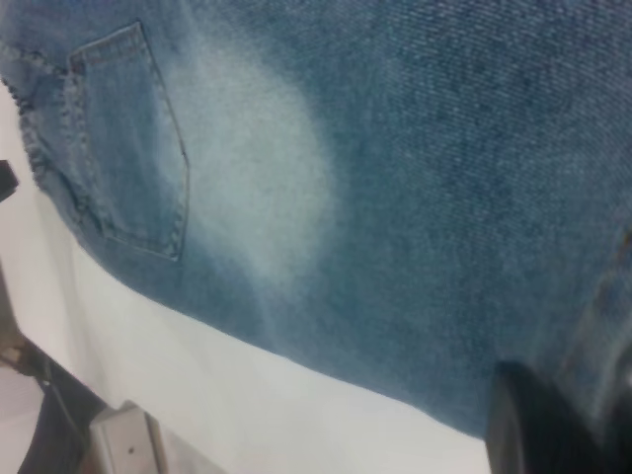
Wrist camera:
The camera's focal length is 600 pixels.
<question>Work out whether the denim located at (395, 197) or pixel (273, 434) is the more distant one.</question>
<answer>pixel (273, 434)</answer>
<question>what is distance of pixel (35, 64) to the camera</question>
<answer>about 36.9 centimeters</answer>
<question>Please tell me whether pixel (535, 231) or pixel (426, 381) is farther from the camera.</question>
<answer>pixel (426, 381)</answer>
